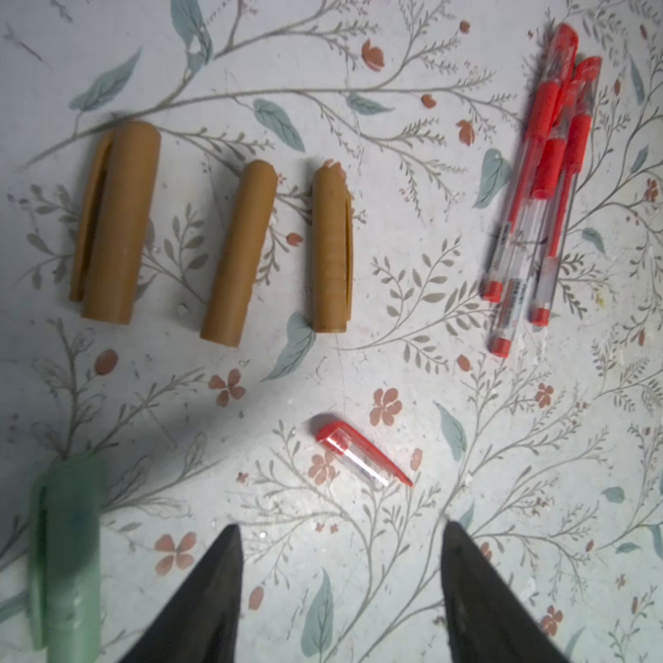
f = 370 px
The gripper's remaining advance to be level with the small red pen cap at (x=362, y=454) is 2.2 inches.
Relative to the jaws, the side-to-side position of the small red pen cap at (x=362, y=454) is 0.4 inches to the right.
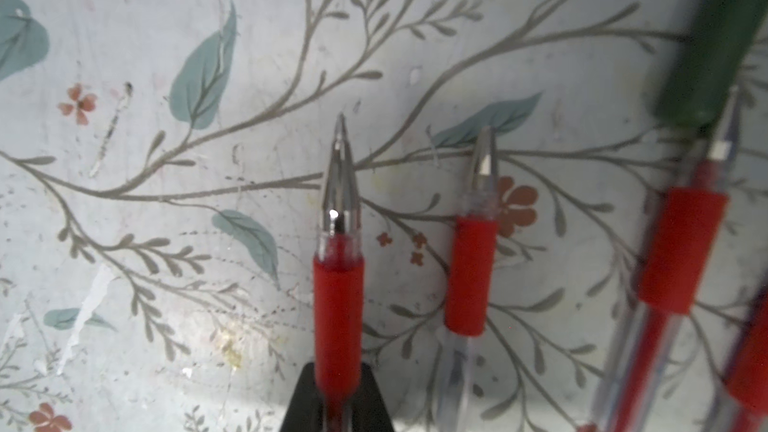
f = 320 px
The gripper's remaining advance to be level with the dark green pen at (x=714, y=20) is 0.8 inches.
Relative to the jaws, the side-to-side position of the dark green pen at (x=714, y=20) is 3.3 inches to the right.
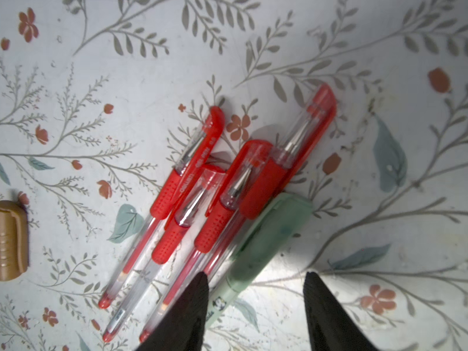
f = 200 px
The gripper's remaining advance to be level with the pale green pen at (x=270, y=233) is 0.4 inches.
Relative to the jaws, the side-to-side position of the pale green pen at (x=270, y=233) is 0.2 inches to the right.
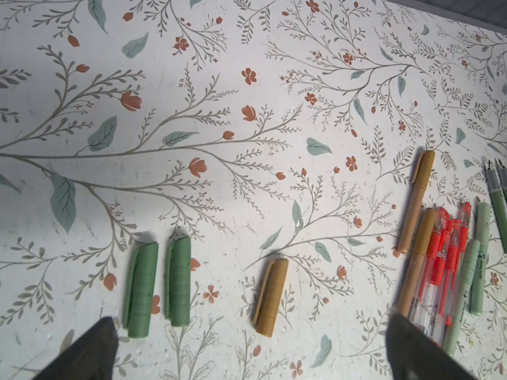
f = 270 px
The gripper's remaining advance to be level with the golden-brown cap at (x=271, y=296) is 3.5 inches.
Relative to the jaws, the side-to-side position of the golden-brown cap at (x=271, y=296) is 0.7 inches to the right.
